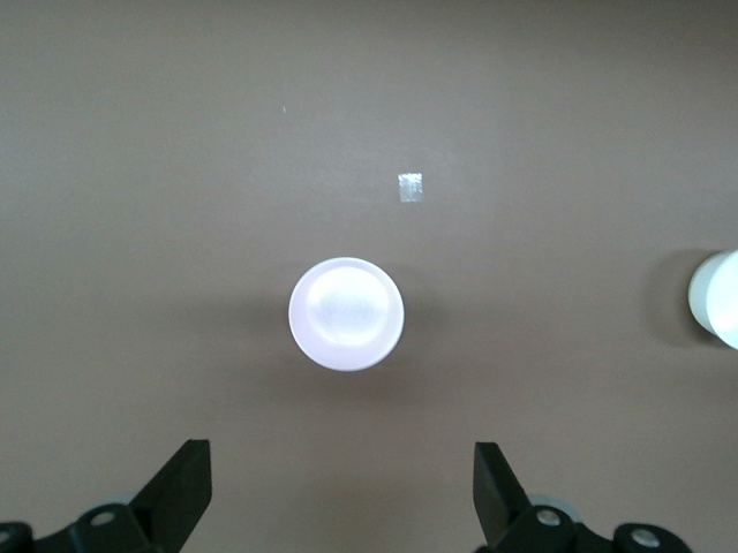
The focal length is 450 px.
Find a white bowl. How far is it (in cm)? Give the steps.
Position in the image: (347, 311)
Edges: (288, 313), (403, 313)
Size in pixels = 403 - 288 = 115 px
Actual size ≈ 12.4 cm
Distance = focal length * actual size / size in pixels = 450 * 12.4 / 115 = 48.5 cm
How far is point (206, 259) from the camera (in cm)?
49.9
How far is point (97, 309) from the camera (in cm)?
50.3
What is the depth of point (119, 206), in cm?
48.8
